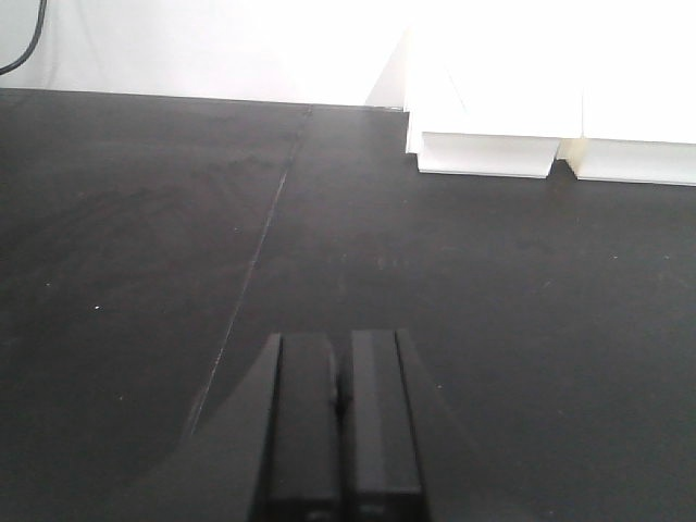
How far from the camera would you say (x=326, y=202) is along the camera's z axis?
49.4 centimetres

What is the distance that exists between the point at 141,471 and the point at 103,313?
5.03 inches

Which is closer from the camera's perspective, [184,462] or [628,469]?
[184,462]

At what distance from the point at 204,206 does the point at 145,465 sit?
0.259 meters

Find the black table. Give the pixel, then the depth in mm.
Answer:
(129,240), 435 mm

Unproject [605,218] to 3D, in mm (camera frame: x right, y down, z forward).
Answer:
(238, -17, 481)

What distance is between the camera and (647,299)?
38.7 cm

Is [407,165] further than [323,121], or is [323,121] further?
[323,121]

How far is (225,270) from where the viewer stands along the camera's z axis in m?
0.404

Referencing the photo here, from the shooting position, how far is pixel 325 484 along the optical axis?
0.240 ft

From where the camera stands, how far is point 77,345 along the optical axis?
1.102 ft

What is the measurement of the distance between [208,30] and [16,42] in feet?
0.873

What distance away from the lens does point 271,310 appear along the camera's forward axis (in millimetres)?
366

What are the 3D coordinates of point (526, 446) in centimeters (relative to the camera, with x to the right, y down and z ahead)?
(9.8, 10.8, 28.0)

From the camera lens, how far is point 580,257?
16.88 inches

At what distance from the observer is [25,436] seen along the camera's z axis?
28.0cm

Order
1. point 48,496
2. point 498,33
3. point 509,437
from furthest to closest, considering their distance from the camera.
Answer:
point 498,33 > point 509,437 > point 48,496

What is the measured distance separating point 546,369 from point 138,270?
28.9 centimetres
